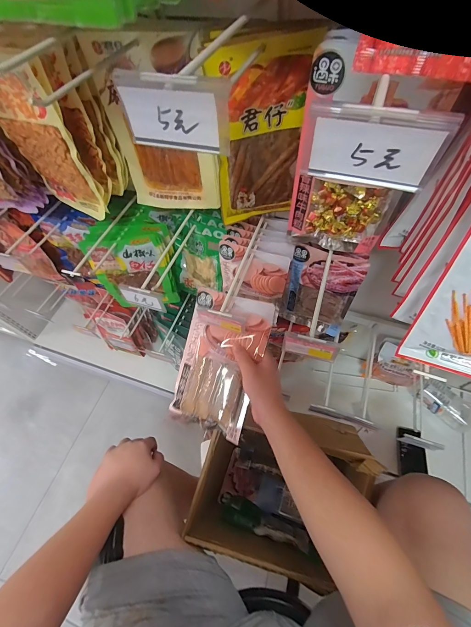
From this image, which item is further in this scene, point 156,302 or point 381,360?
point 381,360

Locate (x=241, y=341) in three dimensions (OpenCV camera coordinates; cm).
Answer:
(1.0, 5.0, 51.2)

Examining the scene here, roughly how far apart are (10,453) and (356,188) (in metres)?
1.500

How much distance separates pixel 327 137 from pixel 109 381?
1.301 metres

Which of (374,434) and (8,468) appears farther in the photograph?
(8,468)

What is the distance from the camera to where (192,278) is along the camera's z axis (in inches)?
29.67

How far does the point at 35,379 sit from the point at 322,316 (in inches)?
51.13

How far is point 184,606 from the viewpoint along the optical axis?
43.0cm

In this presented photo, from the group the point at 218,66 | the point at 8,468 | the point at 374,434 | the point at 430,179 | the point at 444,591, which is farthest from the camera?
the point at 8,468

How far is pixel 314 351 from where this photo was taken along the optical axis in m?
0.442

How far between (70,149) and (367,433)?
111.2 centimetres

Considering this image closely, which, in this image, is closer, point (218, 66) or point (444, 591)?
point (218, 66)

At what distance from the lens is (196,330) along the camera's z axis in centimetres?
54.0

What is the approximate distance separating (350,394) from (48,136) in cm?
107.3

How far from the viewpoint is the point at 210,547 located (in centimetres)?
53.2

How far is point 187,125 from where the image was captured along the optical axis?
0.678 feet

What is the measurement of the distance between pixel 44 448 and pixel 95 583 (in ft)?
2.987

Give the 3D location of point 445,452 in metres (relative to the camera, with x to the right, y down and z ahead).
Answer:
(0.720, 0.477, 0.981)

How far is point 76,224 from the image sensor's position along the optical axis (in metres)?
0.679

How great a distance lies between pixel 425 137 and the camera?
0.160 m

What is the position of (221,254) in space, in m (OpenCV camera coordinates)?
(-0.030, -0.126, 0.608)

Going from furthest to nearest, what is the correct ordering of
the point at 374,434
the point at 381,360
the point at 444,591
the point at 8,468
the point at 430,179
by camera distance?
the point at 8,468 > the point at 374,434 > the point at 381,360 > the point at 444,591 > the point at 430,179

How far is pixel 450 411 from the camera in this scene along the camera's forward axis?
0.941 m
